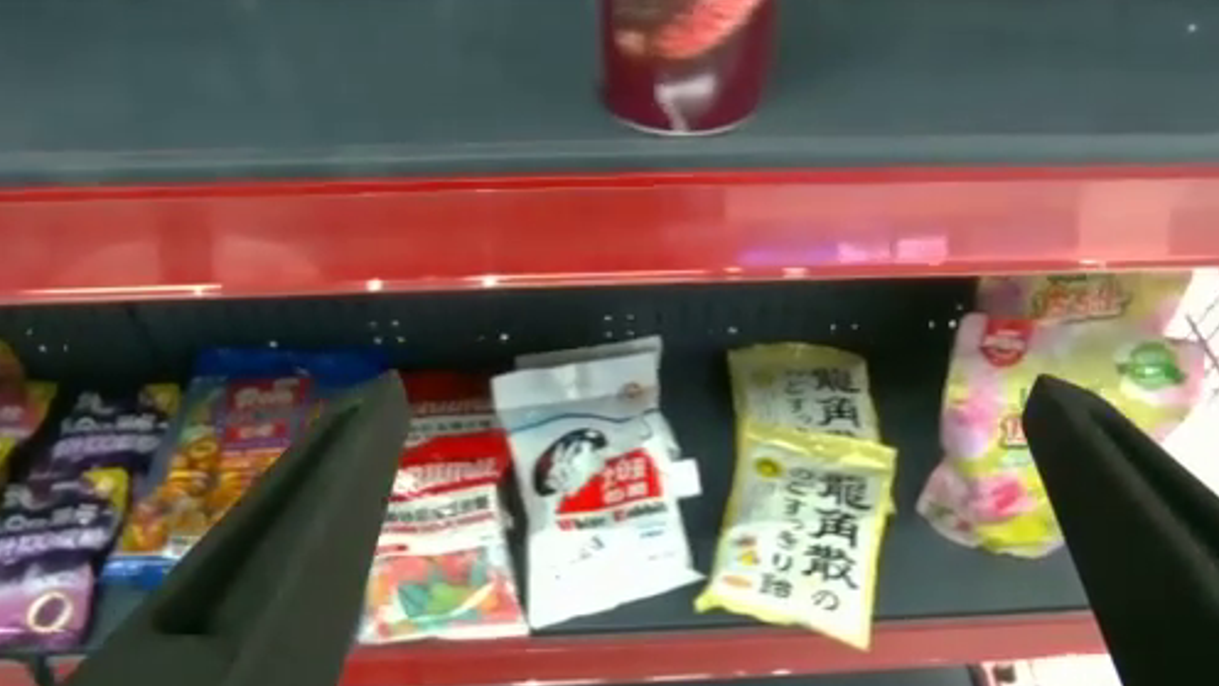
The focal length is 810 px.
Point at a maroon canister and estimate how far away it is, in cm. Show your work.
Position in the image: (684, 33)
Edge pixels: (603, 60), (770, 60)
Apparent span = 770 - 603 = 167 px
Actual span: about 6.0 cm
Depth = focal length * actual span / apparent span = 810 * 6.0 / 167 = 29.1 cm
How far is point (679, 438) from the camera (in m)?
0.728
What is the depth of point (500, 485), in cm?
65.1
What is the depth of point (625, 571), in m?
0.631
